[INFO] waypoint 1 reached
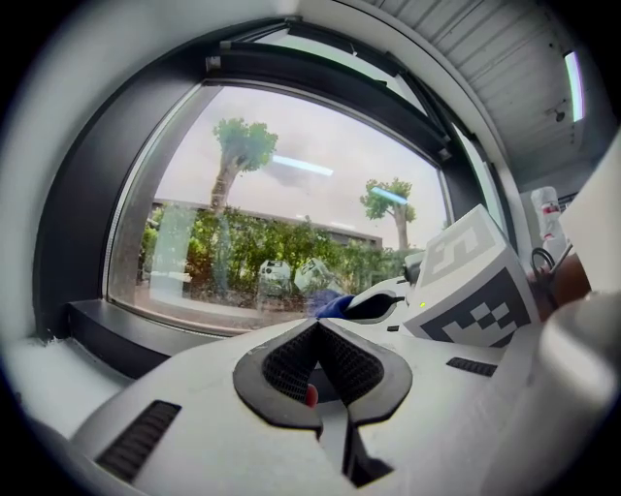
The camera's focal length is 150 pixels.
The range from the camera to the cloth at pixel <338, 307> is 0.179 m.
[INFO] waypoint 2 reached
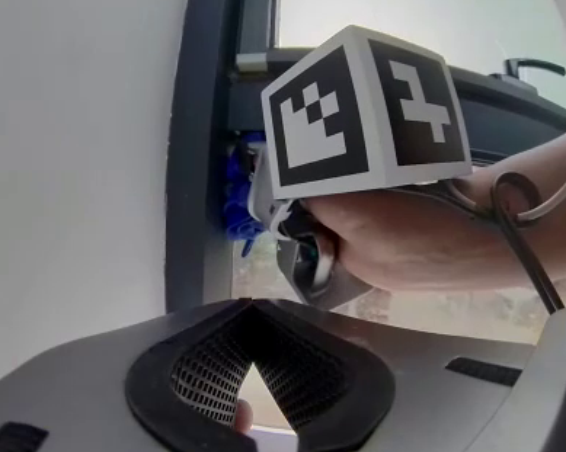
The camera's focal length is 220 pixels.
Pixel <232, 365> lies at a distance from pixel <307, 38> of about 0.365 m.
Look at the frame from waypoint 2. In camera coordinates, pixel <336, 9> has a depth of 0.234 m.
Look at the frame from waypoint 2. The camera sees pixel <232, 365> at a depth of 0.077 m.
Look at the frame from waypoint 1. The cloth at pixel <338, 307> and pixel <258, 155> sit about 0.320 m from each other.
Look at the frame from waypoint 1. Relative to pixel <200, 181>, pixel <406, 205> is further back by 0.142 m.
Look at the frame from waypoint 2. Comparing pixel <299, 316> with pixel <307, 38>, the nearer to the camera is pixel <299, 316>.
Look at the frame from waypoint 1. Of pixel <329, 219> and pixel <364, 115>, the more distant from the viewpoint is pixel <364, 115>.
